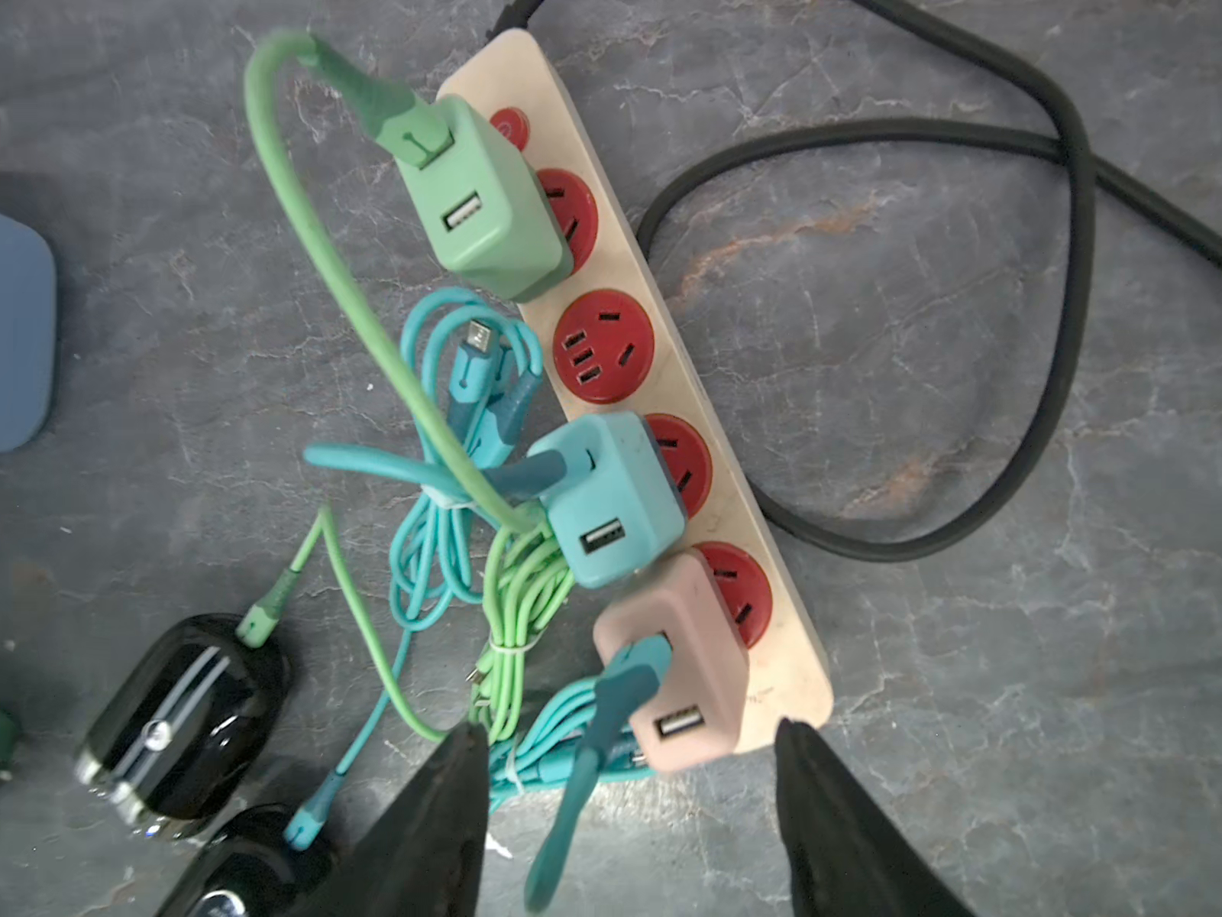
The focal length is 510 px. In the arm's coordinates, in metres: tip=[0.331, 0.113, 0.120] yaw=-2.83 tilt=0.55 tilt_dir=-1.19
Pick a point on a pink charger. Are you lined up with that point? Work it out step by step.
Pink charger: at (677, 659)
Going straight down, the gripper lands at: (637, 732)
Offset right in the picture ≈ 0.008 m
Offset up in the picture ≈ 0.007 m
Picture right, in the arm's axes = (cos(yaw), sin(yaw)) = (cos(-2.83), sin(-2.83)) = (-0.952, -0.307)
Picture up, in the arm's axes = (-sin(yaw), cos(yaw)) = (0.307, -0.952)
Move = offset right × picture right + offset up × picture up = 0.008 × (-0.952, -0.307) + 0.007 × (0.307, -0.952) = (-0.005, -0.009) m
Goal = tip + move = (0.331, 0.113) + (-0.005, -0.009) = (0.326, 0.104) m
Length of the move = √((-0.005)² + (-0.009)²) = 0.010 m
Lined up (within 0.02 m)? 0.010 < 0.02, so yes
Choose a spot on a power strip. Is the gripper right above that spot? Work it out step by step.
Power strip: at (792, 682)
Going straight down, the gripper lands at: (637, 732)
Offset right in the picture ≈ 0.049 m
Offset up in the picture ≈ -0.012 m, ignoring height (the point only appears above the landing spot because of the viewpoint)
Picture right, in the arm's axes = (cos(yaw), sin(yaw)) = (cos(-2.83), sin(-2.83)) = (-0.952, -0.307)
Picture up, in the arm's axes = (-sin(yaw), cos(yaw)) = (0.307, -0.952)
Move = offset right × picture right + offset up × picture up = 0.049 × (-0.952, -0.307) + (-0.012) × (0.307, -0.952) = (-0.050, -0.004) m
Goal = tip + move = (0.331, 0.113) + (-0.050, -0.004) = (0.281, 0.109) m
Length of the move = √((-0.050)² + (-0.004)²) = 0.050 m
Lined up (within 0.02 m)? 0.050 ≥ 0.02, so no
